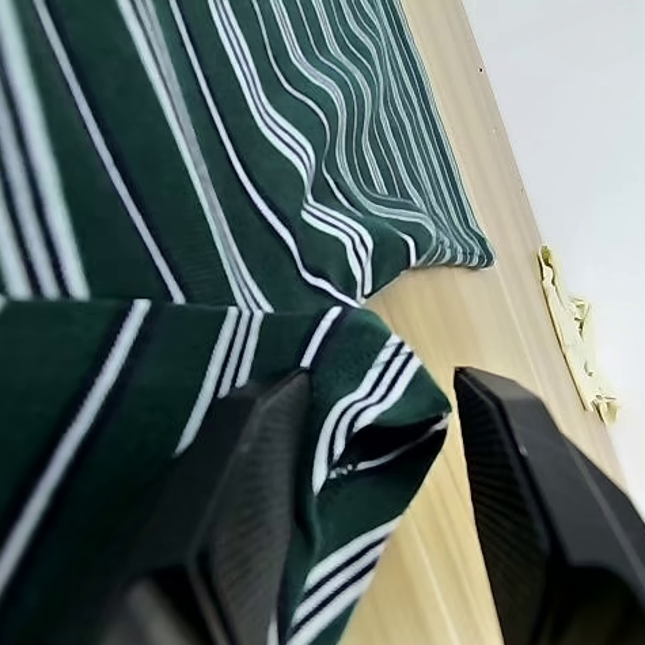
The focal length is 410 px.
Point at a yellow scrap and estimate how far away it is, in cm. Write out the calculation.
Position in the image: (576, 332)
Opposite edges: (550, 247), (605, 423)
Size in pixels = sqrt((605 - 550)**2 + (423 - 247)**2) = 184 px
Physical size ~ 25.1 cm
Depth = focal length * physical size / size in pixels = 410 * 25.1 / 184 = 55.9 cm
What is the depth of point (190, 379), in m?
0.086
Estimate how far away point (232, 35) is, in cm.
14.5
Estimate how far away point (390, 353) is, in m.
0.116
